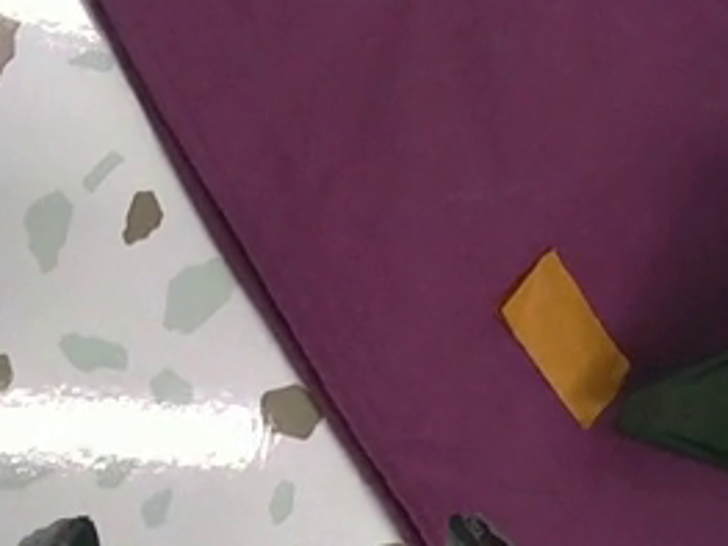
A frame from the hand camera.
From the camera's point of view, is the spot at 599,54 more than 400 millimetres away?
No

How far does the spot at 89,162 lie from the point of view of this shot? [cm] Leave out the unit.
23.4

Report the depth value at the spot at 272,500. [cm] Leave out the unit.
27.5

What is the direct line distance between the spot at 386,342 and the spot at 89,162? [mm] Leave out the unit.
90

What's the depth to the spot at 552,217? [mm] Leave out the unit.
307

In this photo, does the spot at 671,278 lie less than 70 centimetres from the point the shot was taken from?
Yes

